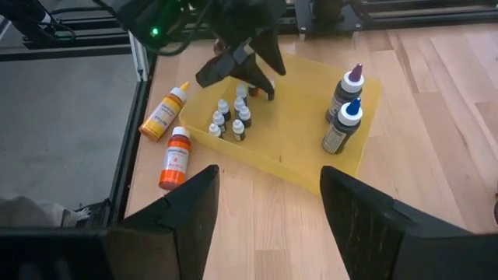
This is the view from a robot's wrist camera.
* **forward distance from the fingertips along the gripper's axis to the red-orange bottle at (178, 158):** 9.4 inches
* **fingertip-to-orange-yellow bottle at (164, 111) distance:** 13.5 inches
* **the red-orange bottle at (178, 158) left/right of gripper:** left
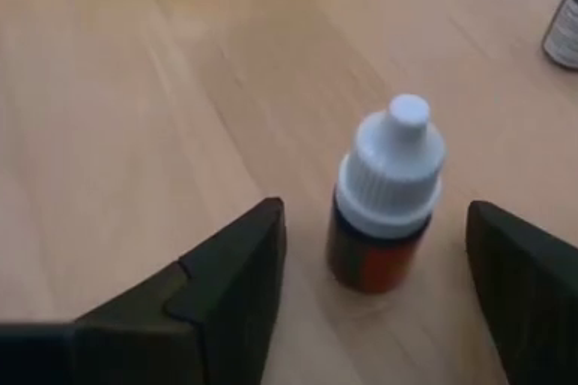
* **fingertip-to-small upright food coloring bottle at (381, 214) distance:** 1.3 inches
